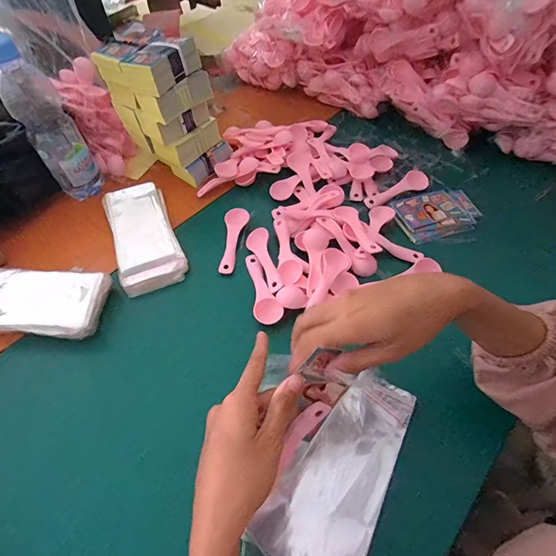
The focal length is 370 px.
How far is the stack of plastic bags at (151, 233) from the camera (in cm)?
55.0
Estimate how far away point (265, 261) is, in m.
0.494
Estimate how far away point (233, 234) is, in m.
0.529
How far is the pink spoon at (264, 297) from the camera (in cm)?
47.9
